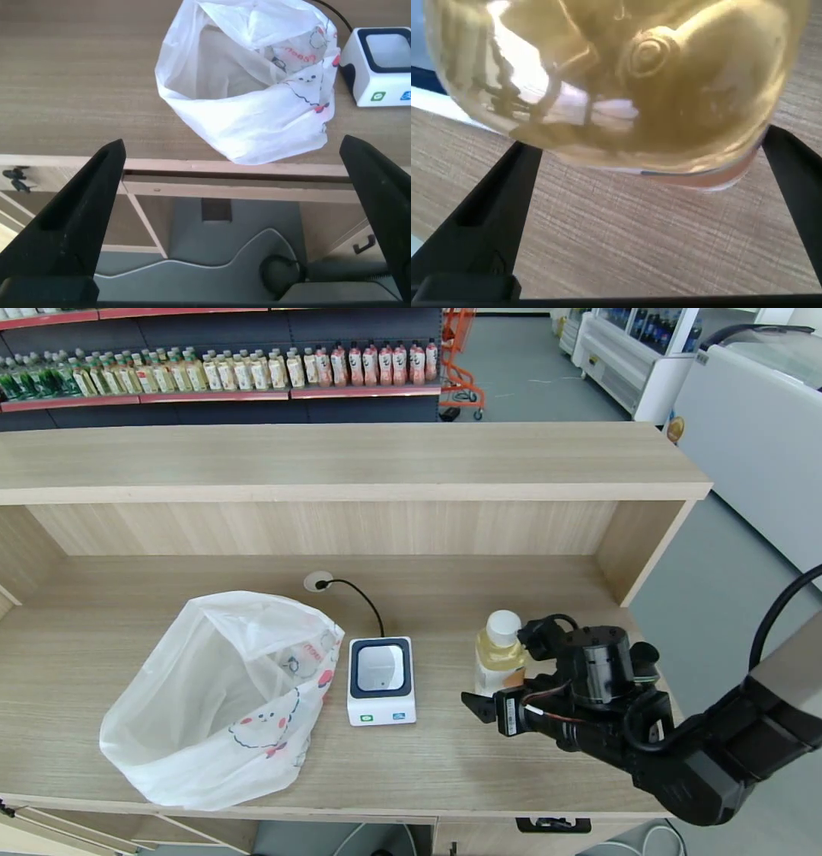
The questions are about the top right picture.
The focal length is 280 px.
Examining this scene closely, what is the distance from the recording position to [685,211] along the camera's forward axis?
0.16m

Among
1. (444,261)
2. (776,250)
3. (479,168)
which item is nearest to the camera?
(444,261)

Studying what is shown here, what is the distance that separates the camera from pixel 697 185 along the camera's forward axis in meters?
0.16

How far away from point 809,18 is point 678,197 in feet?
0.41

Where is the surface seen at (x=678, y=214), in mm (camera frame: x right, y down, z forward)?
(36, 35, 160)

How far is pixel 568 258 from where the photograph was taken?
0.18m

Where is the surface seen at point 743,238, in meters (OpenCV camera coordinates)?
(0.069, 0.046, 0.147)

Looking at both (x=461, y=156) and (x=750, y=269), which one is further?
(x=461, y=156)

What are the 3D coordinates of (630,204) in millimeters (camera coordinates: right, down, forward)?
(9, 31, 170)

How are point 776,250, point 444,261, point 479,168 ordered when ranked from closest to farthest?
point 444,261 < point 776,250 < point 479,168

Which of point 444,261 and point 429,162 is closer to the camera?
point 444,261

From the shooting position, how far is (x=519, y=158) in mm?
100

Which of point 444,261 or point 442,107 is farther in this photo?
point 442,107

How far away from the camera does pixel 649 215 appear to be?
0.17 metres

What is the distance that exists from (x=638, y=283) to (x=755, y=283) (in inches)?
2.51

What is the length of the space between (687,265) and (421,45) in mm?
198

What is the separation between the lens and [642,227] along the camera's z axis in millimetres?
166

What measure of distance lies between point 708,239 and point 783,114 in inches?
3.15

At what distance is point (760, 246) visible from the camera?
144mm

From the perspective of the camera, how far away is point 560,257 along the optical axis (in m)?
0.18

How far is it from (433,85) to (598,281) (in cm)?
15.0

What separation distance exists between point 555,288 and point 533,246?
31 mm

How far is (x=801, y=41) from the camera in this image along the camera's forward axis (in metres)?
0.15
